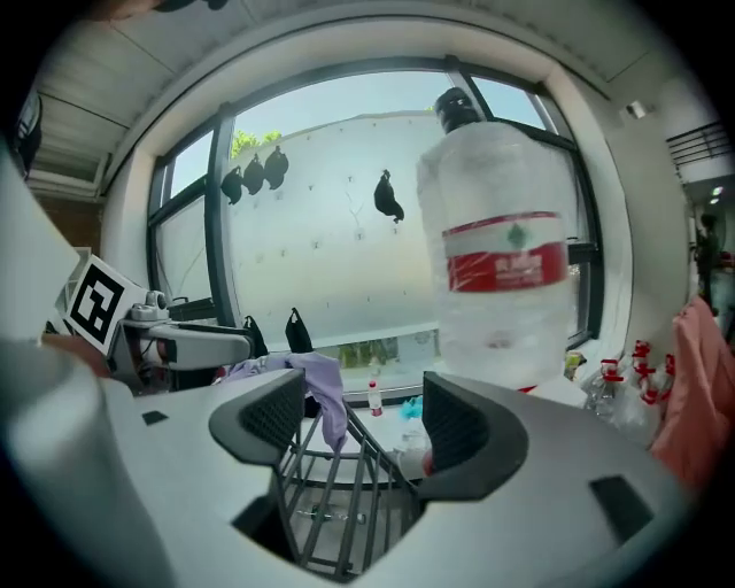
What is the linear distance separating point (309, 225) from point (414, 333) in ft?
2.567

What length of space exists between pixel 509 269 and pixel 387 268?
2.179 ft

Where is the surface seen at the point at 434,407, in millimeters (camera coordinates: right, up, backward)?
(32, -55, -68)

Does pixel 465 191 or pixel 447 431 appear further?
pixel 465 191

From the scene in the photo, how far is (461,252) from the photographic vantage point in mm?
228

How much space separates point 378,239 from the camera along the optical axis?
828 mm

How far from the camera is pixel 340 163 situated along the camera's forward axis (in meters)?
0.794

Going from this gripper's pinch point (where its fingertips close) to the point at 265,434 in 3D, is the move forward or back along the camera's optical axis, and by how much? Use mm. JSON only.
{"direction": "back", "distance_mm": 51}

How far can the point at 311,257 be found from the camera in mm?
862

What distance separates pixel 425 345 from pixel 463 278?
0.774 metres

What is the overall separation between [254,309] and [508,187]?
3.791ft

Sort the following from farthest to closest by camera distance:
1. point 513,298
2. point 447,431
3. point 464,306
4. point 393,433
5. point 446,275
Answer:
point 393,433
point 446,275
point 464,306
point 513,298
point 447,431

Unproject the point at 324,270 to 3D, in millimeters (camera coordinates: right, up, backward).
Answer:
(-205, 93, -865)

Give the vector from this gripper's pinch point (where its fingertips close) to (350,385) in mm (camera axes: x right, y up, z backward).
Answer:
(-77, -527, -852)

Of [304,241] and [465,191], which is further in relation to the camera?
[304,241]

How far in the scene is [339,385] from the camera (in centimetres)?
44.6

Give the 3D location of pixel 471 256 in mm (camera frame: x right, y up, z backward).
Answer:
(148, 45, -217)

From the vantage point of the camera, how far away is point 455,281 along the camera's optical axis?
0.814 feet

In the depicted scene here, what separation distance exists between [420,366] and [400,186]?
0.988 meters

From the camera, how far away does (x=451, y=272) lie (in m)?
0.253

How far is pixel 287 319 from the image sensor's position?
0.909 m

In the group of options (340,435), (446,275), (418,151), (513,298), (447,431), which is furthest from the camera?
(418,151)

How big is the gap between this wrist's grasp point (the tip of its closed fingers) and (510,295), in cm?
22.0

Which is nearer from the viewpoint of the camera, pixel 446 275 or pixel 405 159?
pixel 446 275

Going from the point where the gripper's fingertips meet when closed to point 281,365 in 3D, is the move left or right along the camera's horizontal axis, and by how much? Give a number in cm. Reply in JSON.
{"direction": "left", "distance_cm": 23.2}

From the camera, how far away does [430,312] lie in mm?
852

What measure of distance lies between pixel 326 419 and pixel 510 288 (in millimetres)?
480
